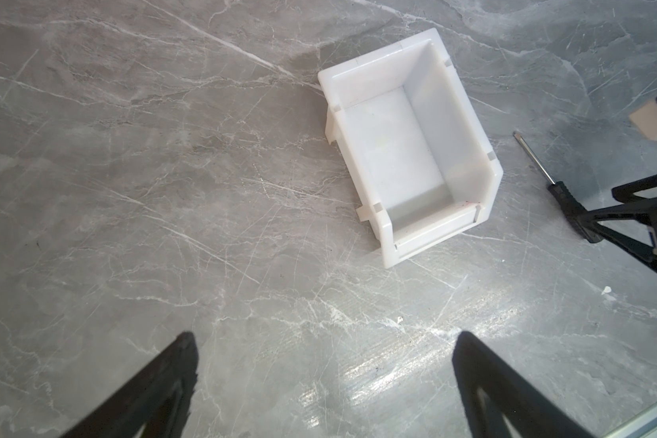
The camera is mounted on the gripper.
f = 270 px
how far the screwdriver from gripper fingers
approx. 13.9 inches

